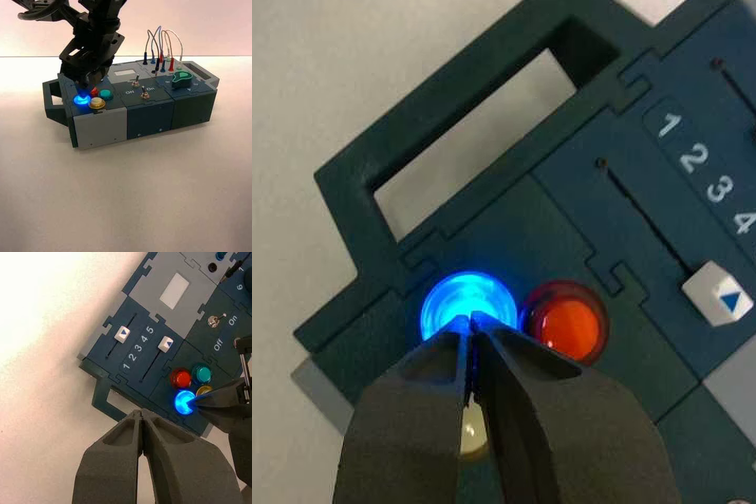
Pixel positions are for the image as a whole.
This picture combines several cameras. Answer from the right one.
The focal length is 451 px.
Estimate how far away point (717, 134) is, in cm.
16.0
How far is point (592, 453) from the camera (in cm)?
7.0
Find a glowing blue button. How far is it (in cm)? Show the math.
Pixel: (466, 298)
Edges: (421, 308), (513, 297)
Apparent span = √((513 - 421)² + (308 - 297)²) = 93 px
Actual span ≈ 3.2 cm
Distance = focal length · actual span / apparent span = 451 · 3.2 / 93 = 15.5 cm
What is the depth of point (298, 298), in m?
0.240
